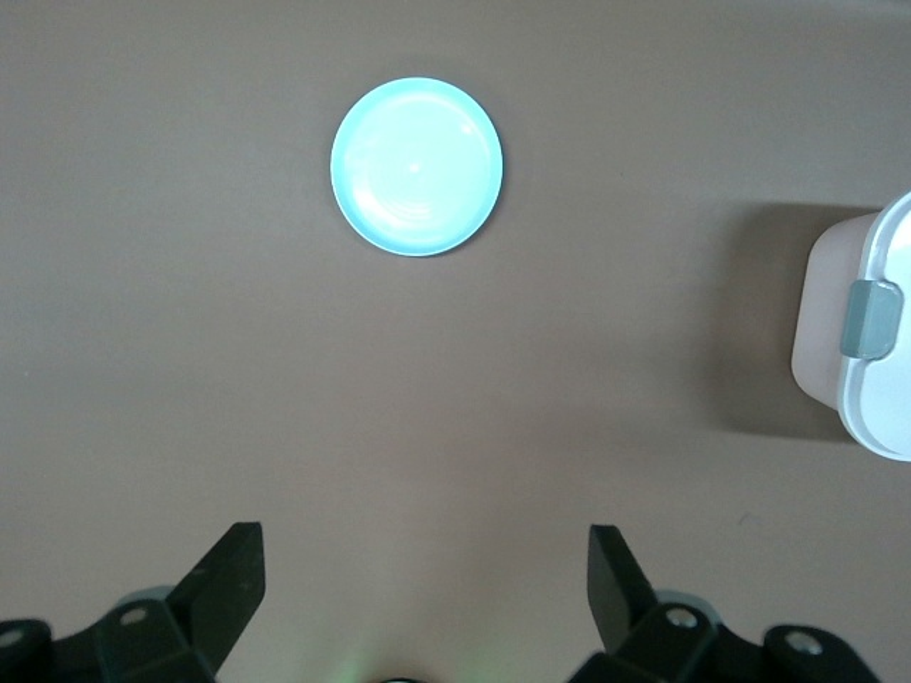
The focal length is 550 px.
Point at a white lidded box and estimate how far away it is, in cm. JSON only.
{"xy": [869, 343], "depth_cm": 45.3}
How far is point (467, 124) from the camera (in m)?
0.584
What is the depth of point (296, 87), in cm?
60.0
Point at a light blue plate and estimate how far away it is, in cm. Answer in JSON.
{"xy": [414, 167], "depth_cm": 59.7}
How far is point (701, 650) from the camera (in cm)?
9.6
